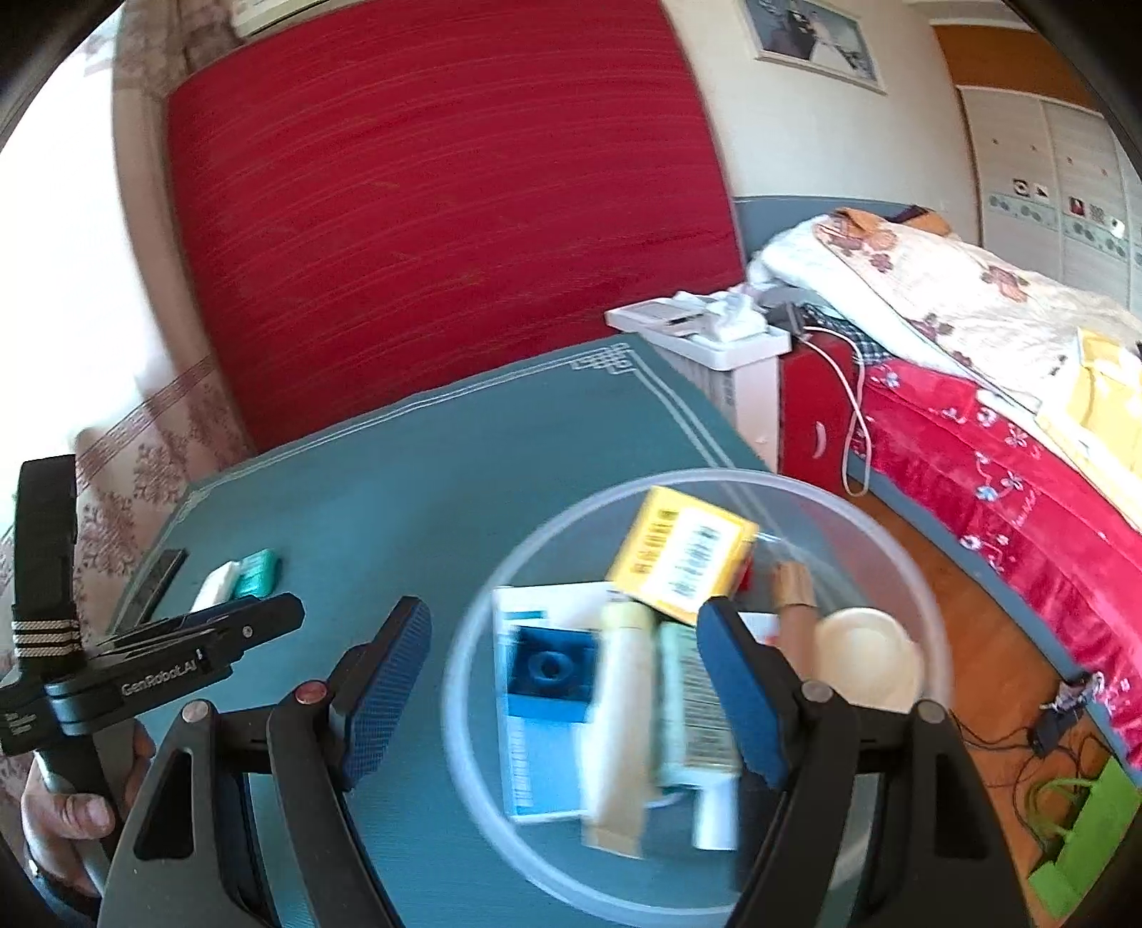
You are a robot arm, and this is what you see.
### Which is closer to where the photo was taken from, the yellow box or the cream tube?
the cream tube

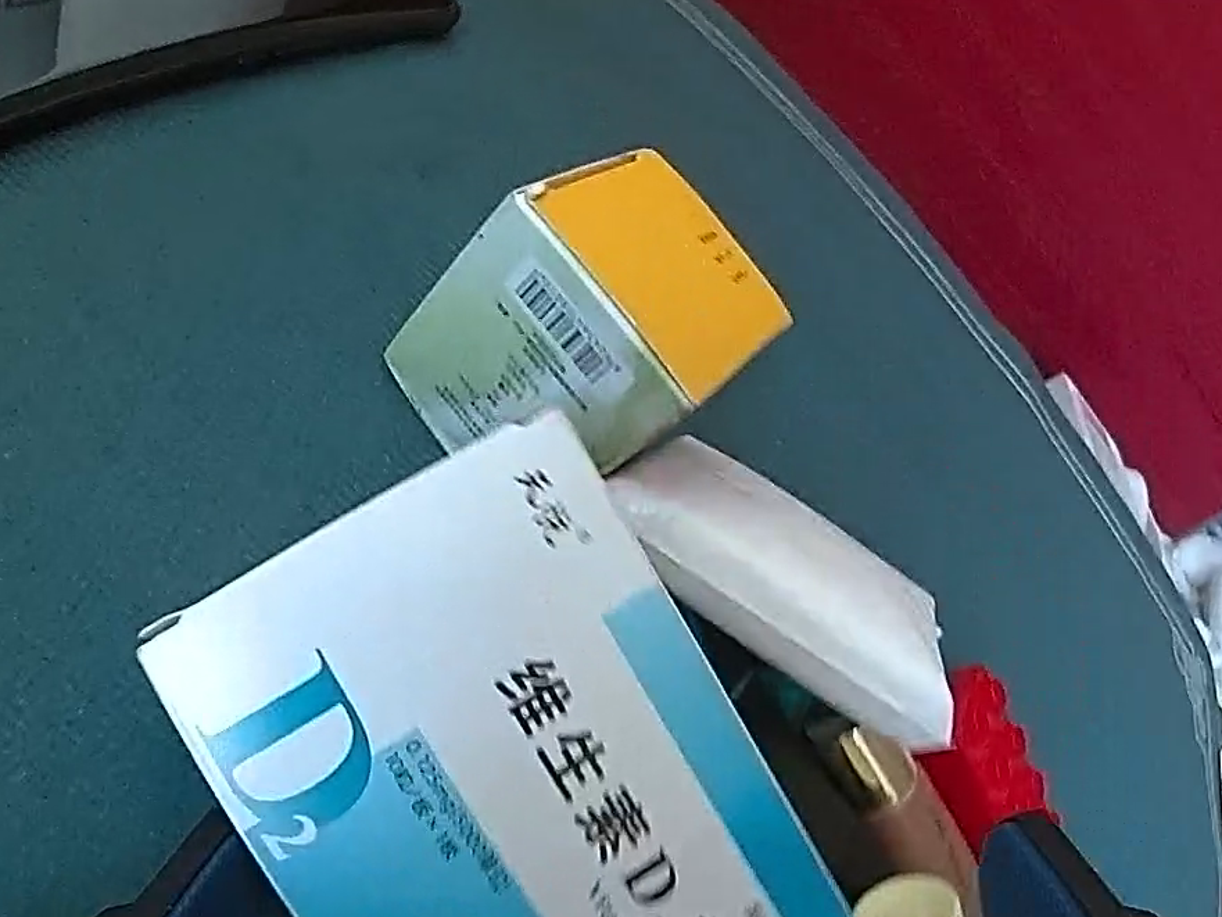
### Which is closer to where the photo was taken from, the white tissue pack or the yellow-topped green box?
the yellow-topped green box

